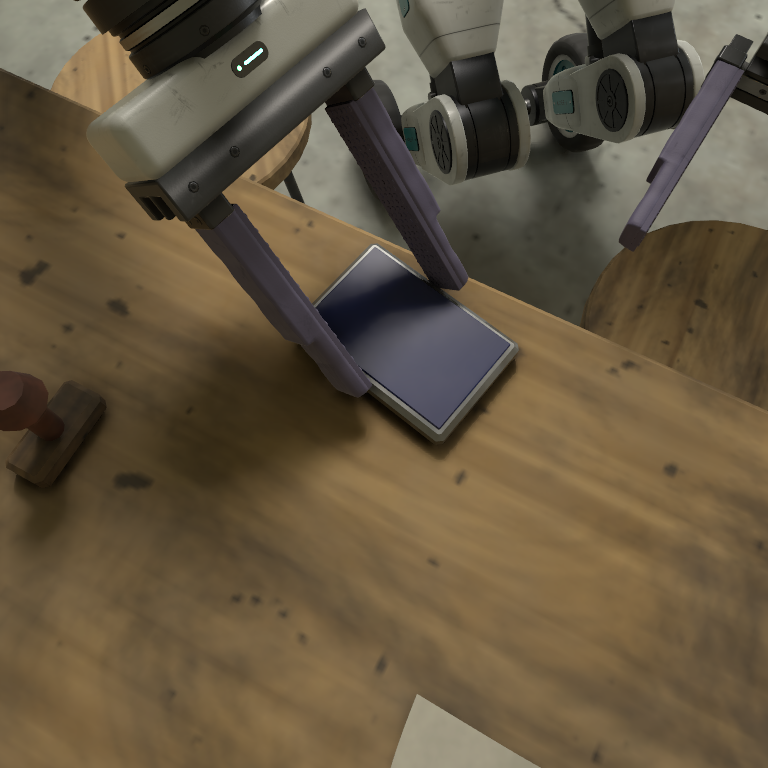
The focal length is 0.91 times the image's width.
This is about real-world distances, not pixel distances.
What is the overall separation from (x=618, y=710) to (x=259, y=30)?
349mm

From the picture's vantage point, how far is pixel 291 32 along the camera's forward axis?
0.985 ft

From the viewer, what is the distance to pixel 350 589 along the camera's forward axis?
358 mm

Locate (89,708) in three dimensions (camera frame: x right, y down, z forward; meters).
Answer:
(-0.141, 0.155, 0.335)

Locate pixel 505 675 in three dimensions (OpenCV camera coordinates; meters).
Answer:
(0.059, 0.143, 0.343)

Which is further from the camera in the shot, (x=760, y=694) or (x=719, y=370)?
(x=719, y=370)

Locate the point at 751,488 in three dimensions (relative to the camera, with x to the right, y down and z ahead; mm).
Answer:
(200, 57, 381)

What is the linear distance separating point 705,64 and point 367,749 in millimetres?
1613

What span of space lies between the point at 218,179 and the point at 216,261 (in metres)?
0.139

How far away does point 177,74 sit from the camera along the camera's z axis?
27.8 centimetres

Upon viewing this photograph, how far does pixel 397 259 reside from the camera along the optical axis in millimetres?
418

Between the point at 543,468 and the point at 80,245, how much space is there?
308 mm

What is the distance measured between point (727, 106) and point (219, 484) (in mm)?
1490

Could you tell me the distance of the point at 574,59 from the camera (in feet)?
4.103

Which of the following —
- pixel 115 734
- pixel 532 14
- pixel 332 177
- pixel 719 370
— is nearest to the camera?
pixel 115 734

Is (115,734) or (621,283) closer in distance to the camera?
(115,734)

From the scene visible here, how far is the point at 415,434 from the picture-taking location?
1.279 ft

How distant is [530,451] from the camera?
387 millimetres

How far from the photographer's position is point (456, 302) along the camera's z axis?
0.407 m

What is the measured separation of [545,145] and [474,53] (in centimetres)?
54.7

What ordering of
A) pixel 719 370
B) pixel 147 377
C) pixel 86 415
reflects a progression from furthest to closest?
1. pixel 719 370
2. pixel 147 377
3. pixel 86 415

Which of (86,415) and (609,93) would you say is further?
(609,93)

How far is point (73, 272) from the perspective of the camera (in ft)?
1.396
